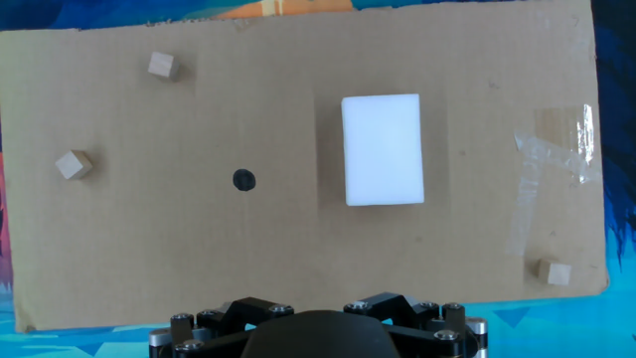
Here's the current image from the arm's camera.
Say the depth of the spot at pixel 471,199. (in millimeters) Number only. 445
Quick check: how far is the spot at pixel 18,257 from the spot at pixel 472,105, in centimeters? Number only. 47.0
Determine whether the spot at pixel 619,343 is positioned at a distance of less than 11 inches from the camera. no
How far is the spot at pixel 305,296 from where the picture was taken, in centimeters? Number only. 44.5
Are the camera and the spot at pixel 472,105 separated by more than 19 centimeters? yes
